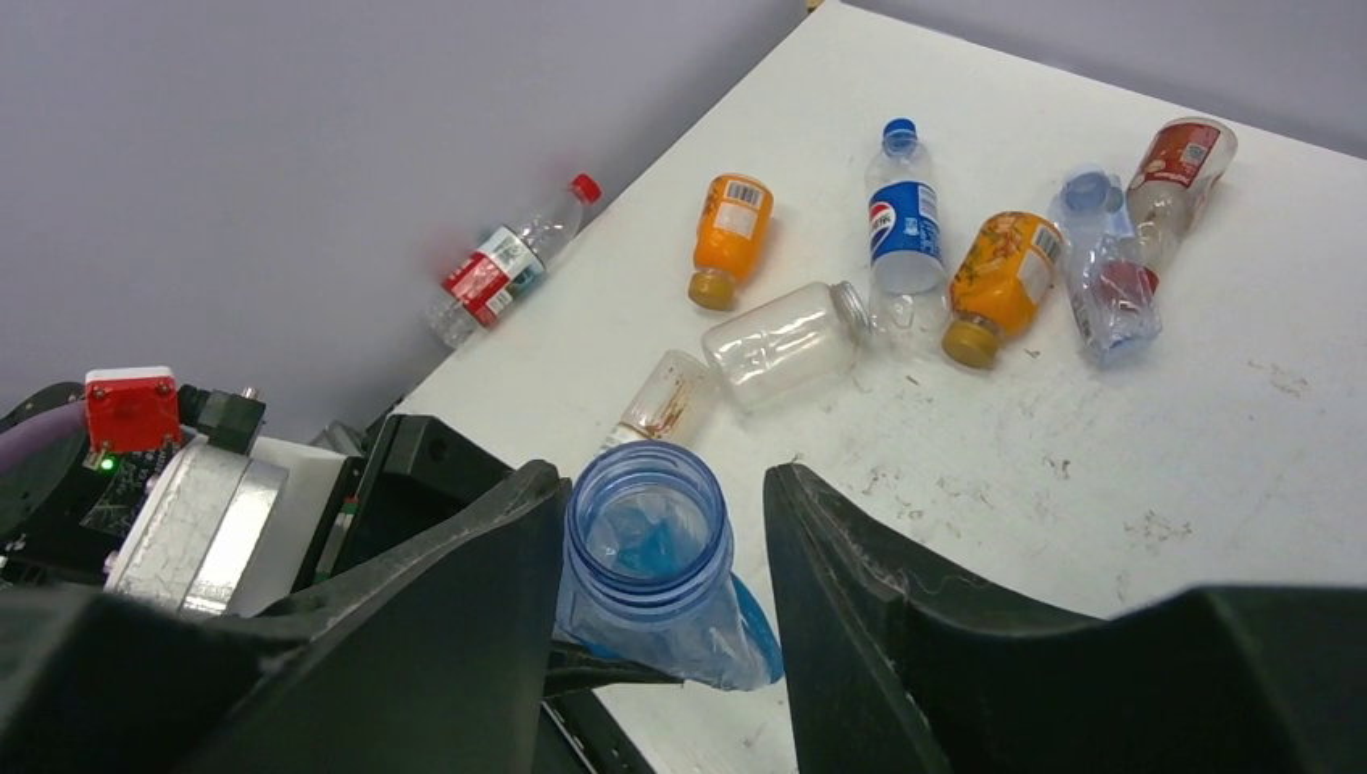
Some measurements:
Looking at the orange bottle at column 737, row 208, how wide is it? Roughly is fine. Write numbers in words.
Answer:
six centimetres
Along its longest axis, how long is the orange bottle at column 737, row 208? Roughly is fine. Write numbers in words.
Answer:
twelve centimetres
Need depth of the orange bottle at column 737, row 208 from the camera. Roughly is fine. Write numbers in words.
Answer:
sixty-three centimetres
